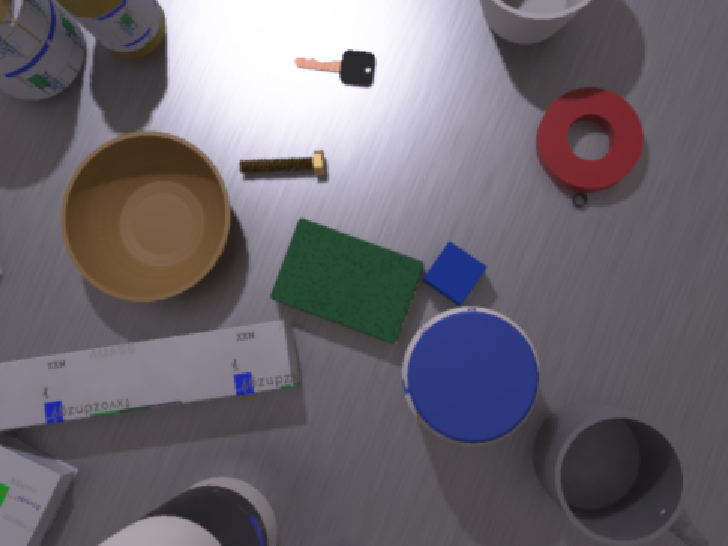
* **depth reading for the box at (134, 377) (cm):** 62.4
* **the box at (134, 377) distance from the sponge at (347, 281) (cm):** 15.3
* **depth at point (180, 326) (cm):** 66.5
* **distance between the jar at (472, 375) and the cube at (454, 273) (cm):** 10.1
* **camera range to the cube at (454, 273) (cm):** 62.6
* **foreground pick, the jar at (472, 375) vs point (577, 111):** jar at (472, 375)
